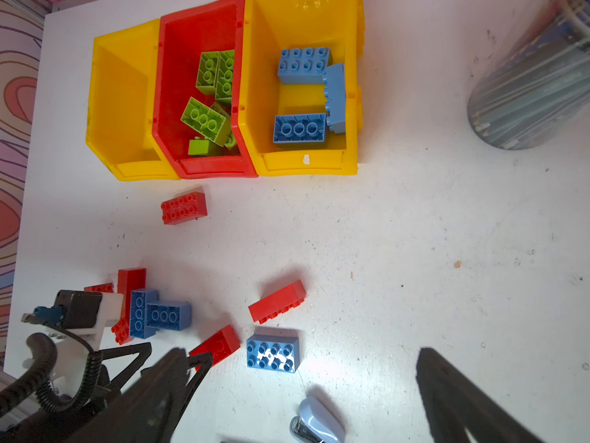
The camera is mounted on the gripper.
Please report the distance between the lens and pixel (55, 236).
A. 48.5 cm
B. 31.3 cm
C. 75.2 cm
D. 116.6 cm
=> A.
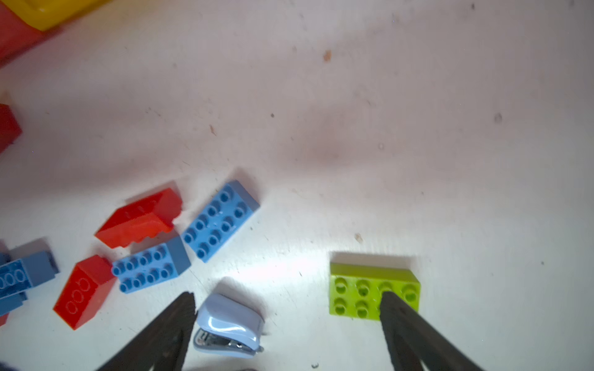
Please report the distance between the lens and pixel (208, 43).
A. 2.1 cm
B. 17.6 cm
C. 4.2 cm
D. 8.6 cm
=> B.
